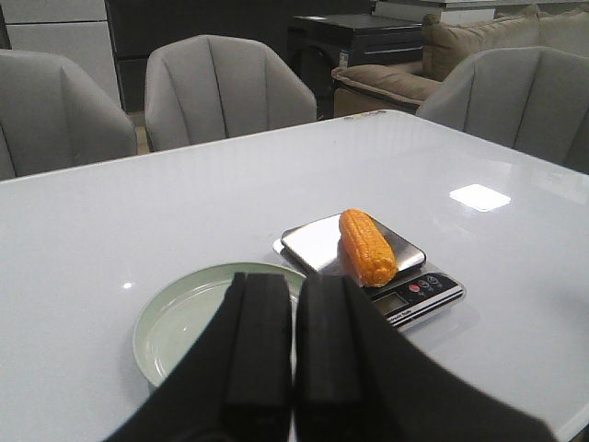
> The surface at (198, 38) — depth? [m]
1.266 meters.
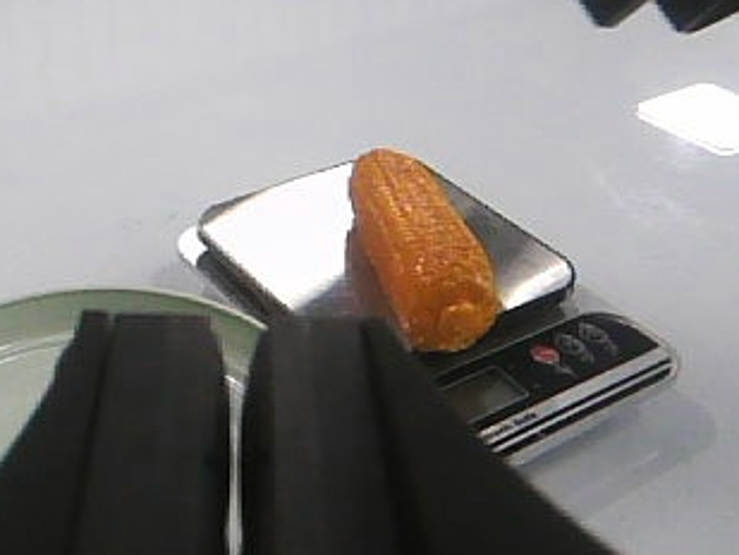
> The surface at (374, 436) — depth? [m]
0.099 meters.
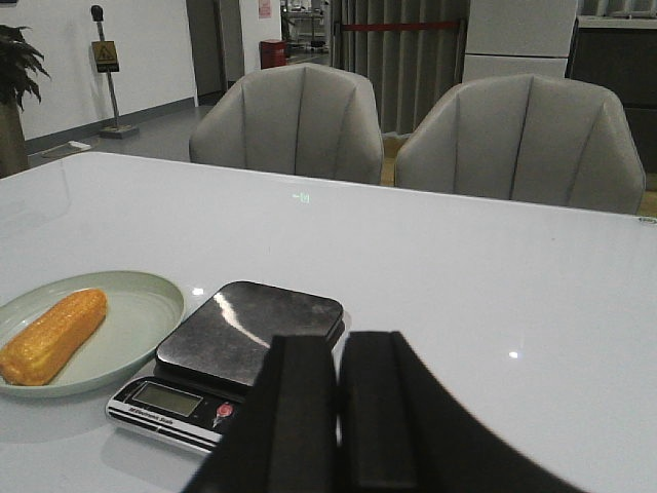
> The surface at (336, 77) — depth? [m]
1.231 meters.
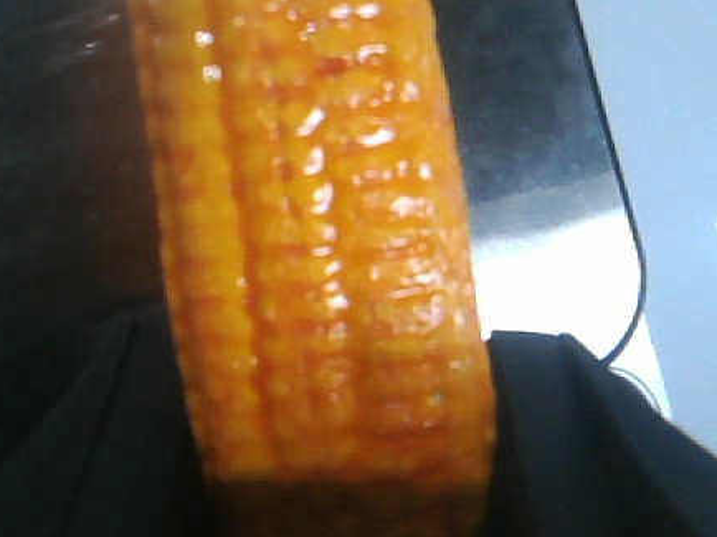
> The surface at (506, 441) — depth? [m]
0.093 meters.
